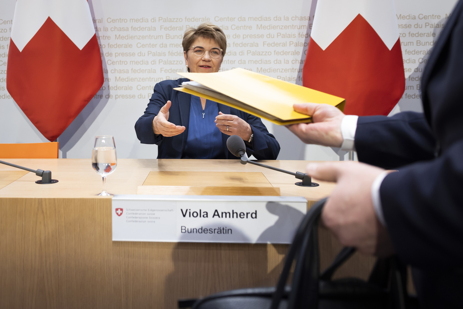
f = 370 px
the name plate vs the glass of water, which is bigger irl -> The name plate.
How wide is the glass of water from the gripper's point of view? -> About 53 mm.
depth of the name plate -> About 706 mm.
